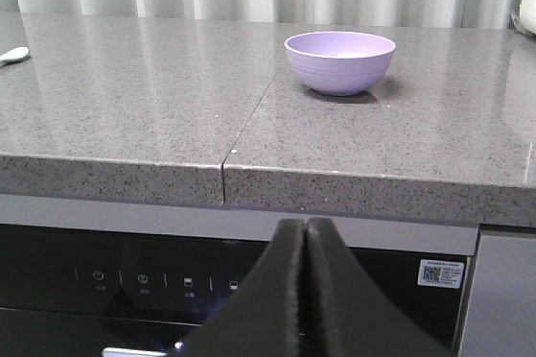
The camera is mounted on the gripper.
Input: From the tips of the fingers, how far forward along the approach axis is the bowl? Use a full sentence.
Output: The approach-axis offset between the TCP and the bowl is 41.2 centimeters.
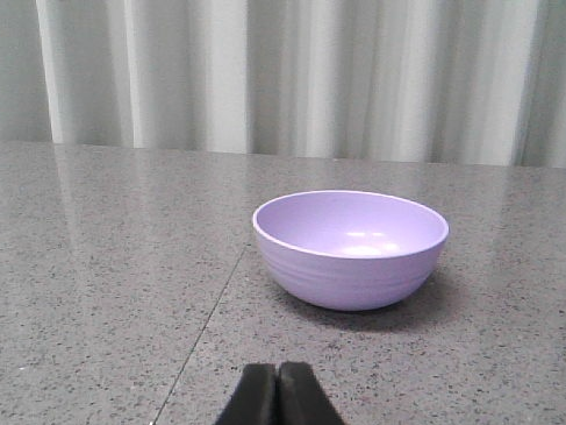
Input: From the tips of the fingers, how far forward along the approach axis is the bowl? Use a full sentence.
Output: The approach-axis offset between the TCP and the bowl is 32.2 centimeters.
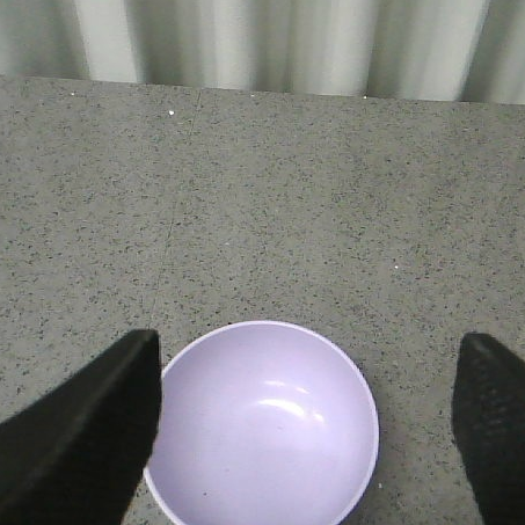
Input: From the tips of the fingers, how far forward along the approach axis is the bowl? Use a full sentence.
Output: The approach-axis offset between the TCP and the bowl is 19.5 centimeters.
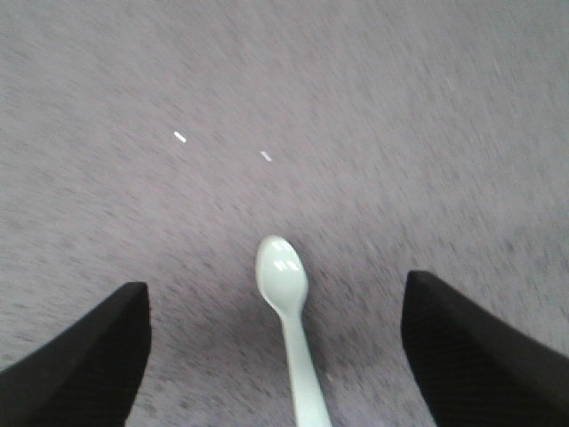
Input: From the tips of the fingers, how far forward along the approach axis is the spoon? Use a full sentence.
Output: The approach-axis offset between the TCP and the spoon is 16.6 centimeters.
